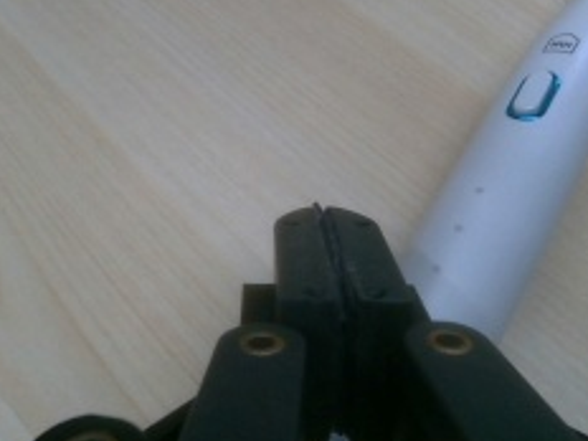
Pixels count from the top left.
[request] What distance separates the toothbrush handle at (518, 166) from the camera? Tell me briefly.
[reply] It's roughly 13.0 centimetres from the lens.
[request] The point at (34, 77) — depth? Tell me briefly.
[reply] I'd say 16.0 centimetres.
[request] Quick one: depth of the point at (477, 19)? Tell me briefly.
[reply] Depth: 16.8 centimetres.
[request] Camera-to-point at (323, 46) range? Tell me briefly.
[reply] 16.4 centimetres or so.
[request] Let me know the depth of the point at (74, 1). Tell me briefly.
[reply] Roughly 17.3 centimetres.
